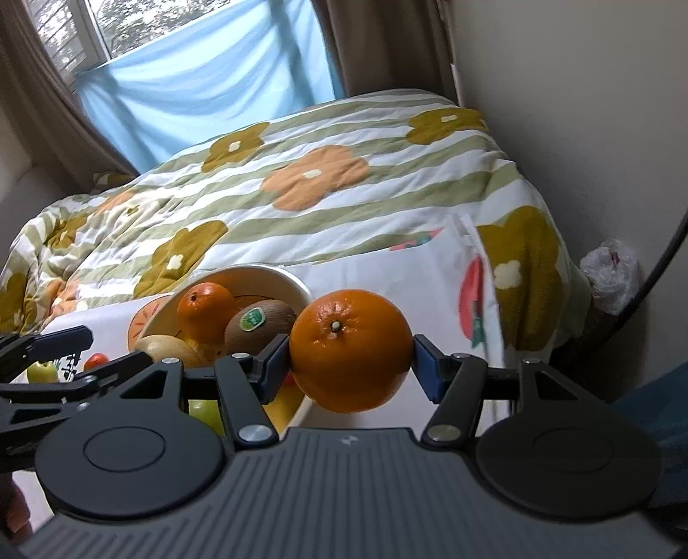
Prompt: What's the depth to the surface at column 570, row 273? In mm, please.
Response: The surface at column 570, row 273 sits about 474 millimetres away.

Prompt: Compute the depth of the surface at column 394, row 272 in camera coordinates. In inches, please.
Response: Estimated at 11.5 inches.

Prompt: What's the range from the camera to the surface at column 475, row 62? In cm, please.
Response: The surface at column 475, row 62 sits about 90.3 centimetres away.

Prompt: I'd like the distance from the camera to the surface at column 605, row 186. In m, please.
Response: About 0.512 metres.

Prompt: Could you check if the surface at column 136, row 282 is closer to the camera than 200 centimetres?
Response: Yes.

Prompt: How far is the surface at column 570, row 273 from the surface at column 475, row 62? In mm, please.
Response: Best guess: 847 millimetres.

